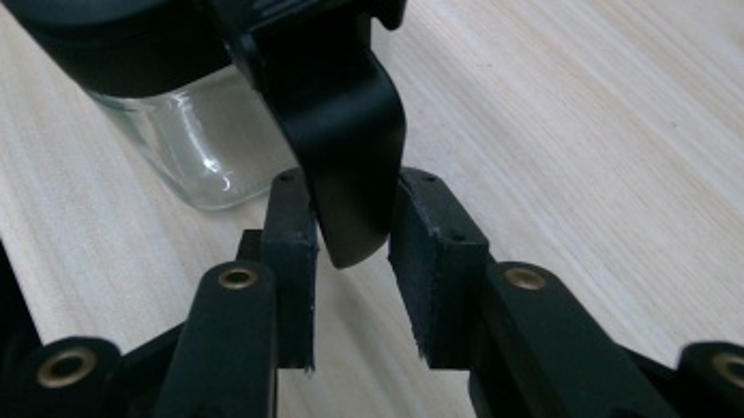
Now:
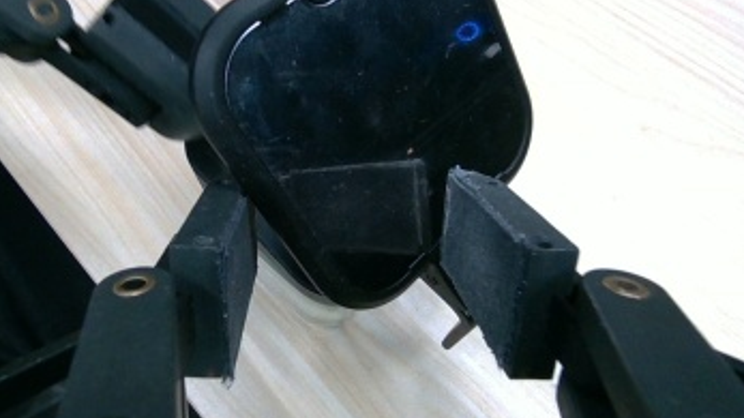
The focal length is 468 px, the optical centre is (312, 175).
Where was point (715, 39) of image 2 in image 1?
out of view
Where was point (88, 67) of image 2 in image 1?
moved
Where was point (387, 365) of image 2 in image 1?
hidden
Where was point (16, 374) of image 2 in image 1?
on the gripper
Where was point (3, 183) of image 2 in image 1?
out of view
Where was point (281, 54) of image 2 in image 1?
out of view
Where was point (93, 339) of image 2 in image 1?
on the gripper
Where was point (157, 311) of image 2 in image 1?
on the gripper
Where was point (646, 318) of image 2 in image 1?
on the gripper
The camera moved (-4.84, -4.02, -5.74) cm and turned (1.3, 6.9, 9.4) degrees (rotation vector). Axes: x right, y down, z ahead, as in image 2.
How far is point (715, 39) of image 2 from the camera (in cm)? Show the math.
Match in image 1: out of view, so can't triangulate
Estimated depth ≈ 25.9 cm
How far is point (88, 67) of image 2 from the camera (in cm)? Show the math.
Match in image 1: it moved, so can't triangulate
Estimated depth ≈ 10.2 cm
